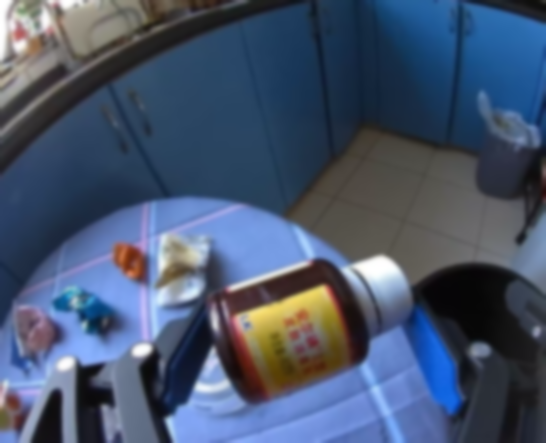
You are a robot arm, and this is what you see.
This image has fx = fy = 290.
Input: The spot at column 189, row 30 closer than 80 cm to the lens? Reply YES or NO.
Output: YES.
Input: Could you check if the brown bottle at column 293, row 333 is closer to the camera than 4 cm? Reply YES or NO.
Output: NO.
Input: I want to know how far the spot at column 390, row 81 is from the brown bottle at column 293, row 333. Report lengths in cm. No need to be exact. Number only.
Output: 135
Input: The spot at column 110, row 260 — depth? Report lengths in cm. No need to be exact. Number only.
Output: 31
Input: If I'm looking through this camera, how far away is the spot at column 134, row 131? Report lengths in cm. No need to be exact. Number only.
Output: 51
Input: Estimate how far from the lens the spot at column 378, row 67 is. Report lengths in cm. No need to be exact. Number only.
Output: 112
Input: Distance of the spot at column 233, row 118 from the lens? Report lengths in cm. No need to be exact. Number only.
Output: 72
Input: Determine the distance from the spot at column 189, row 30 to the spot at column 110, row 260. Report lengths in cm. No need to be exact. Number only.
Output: 50
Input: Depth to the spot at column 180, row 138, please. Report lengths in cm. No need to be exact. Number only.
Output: 61
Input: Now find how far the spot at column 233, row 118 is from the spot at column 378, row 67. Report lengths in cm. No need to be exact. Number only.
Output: 82
